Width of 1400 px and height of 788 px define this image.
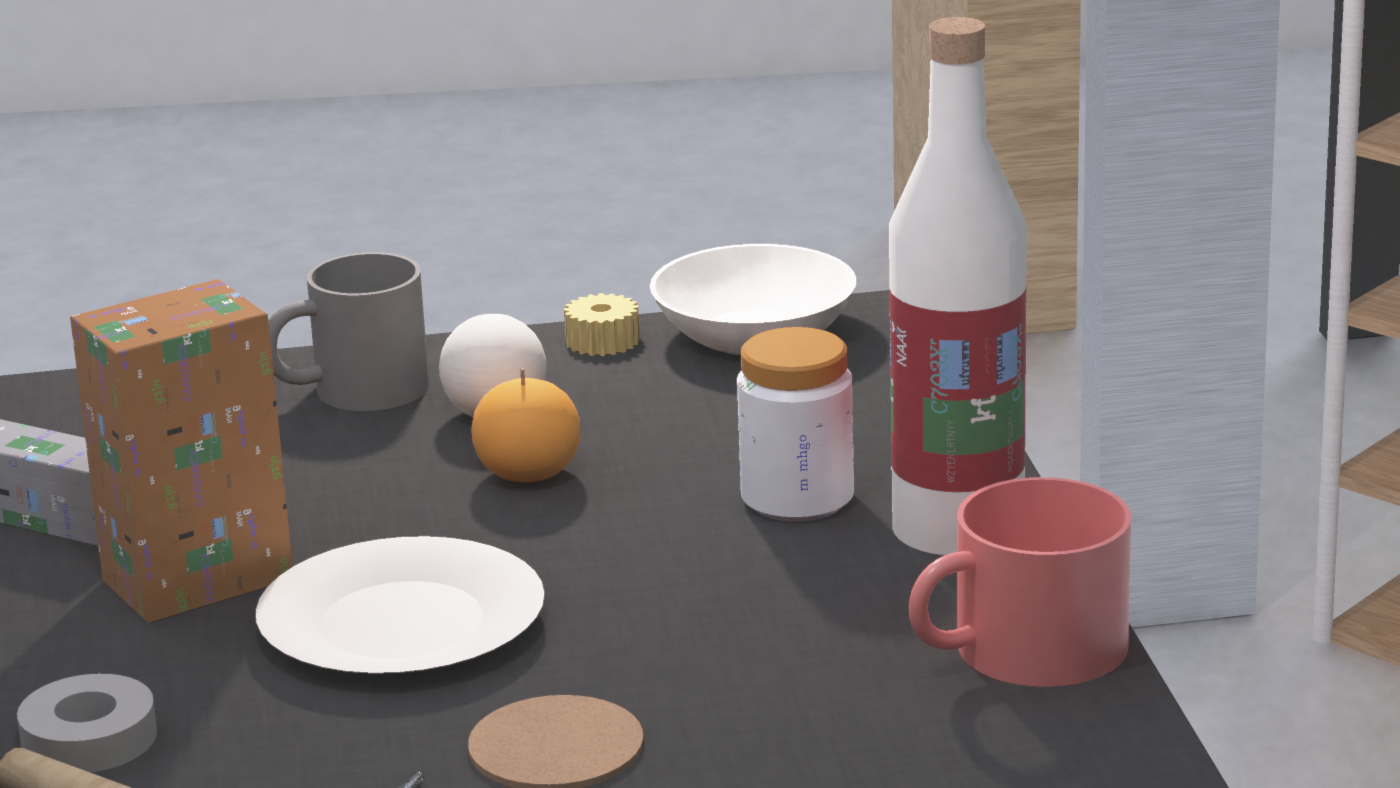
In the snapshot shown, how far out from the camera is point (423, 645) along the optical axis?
1756 millimetres

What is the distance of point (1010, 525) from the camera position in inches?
69.15

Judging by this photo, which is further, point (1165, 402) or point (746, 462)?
point (1165, 402)

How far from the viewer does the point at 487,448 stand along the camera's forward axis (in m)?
1.92

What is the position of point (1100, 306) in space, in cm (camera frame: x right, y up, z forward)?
(41.2, 9.0, 334.3)

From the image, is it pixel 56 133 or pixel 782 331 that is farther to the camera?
pixel 56 133

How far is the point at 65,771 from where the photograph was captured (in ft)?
5.27

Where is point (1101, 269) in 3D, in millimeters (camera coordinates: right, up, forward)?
(411, 127, 3325)

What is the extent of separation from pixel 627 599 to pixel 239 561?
0.22 metres

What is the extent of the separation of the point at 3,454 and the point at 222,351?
0.20m

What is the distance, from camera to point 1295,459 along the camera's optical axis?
152.31 inches

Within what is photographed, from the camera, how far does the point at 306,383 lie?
205.0 centimetres

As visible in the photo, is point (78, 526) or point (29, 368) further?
point (29, 368)

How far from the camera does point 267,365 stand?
178.4cm

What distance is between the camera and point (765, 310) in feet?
7.09

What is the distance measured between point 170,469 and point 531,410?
0.24m

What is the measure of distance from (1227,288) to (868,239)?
1252mm
